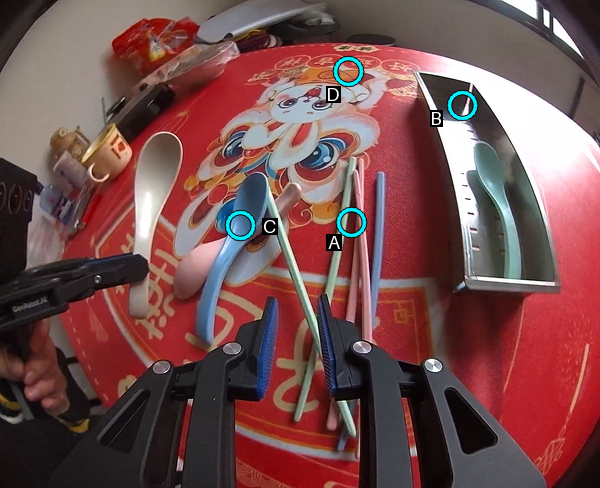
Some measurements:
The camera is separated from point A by 181 mm.
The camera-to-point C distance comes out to 184 mm.
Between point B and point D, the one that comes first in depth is point B.
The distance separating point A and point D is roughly 305 mm.
